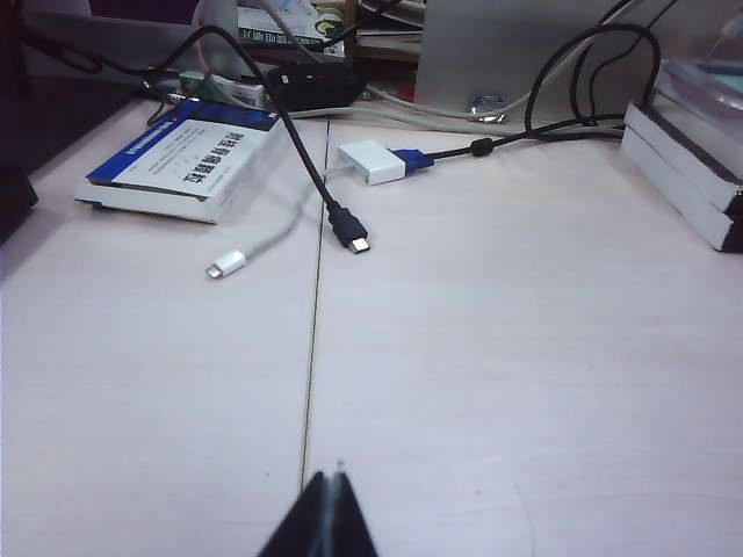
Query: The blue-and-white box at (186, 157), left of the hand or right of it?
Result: left
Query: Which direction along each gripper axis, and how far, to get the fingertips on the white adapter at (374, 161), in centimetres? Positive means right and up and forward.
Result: [-0.1, -5.8, 40.3]
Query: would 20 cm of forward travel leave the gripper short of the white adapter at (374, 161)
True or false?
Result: True.
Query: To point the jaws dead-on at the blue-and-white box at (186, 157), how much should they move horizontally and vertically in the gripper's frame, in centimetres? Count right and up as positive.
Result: [-15.2, -4.1]
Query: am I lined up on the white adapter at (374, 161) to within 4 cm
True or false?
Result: False.
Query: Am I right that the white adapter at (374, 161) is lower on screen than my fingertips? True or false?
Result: False.
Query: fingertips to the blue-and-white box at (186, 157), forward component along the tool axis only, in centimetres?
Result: 35.7
